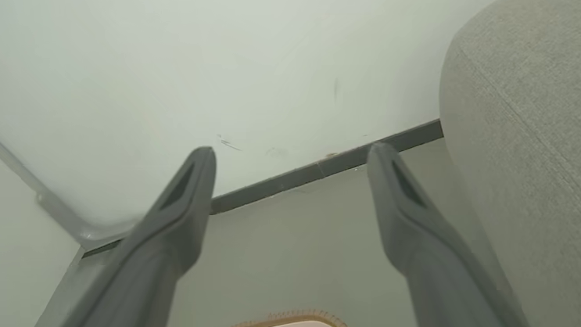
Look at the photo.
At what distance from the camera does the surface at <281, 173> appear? It's about 92 cm away.
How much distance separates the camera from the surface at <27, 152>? Around 91 cm.
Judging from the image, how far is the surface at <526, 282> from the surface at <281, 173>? Best guess: 65 cm.
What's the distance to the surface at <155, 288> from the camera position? The camera is 7 cm from the surface at <155, 288>.
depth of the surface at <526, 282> Depth: 31 cm.
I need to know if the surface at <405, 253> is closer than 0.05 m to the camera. no
